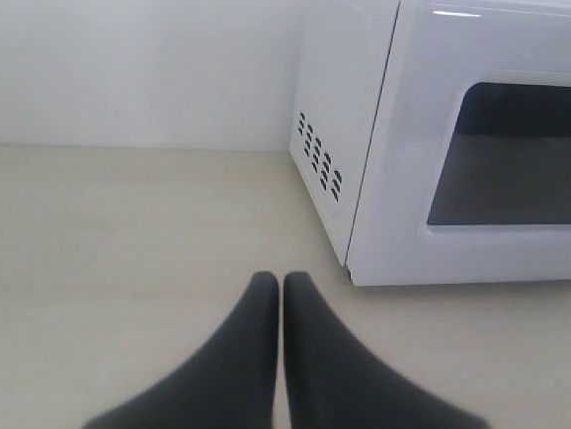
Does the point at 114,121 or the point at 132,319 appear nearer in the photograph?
the point at 132,319

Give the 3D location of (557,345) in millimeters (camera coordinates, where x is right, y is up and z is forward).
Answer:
(223, -107, 407)

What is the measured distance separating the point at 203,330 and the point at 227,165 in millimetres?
292

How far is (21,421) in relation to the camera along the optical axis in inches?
11.87

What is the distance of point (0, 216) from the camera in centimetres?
47.9

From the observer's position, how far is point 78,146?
62.5 centimetres

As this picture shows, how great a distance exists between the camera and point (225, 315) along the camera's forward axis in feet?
1.295

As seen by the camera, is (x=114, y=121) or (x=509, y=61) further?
(x=114, y=121)

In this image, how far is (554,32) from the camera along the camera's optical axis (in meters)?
0.325

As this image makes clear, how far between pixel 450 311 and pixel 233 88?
1.197 feet

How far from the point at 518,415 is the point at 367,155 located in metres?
0.210

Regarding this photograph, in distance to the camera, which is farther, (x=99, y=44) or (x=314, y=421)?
(x=99, y=44)

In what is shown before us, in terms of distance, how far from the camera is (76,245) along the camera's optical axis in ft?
1.488

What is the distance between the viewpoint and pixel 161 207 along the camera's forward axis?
20.69 inches

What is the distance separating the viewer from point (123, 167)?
593 millimetres

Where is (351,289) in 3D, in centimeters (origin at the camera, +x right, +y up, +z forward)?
(5.9, -6.7, 44.0)

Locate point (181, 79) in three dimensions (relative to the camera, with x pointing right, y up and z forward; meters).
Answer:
(-0.127, 0.164, 0.588)

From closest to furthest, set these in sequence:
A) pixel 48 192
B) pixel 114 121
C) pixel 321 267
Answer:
pixel 321 267
pixel 48 192
pixel 114 121

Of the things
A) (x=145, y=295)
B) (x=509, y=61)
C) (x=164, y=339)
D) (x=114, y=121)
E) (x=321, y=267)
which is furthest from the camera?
(x=114, y=121)

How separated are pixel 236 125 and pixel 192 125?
57 mm

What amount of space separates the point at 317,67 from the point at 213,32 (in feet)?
0.461

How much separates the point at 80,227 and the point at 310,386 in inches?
18.01

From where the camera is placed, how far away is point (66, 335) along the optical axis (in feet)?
1.185
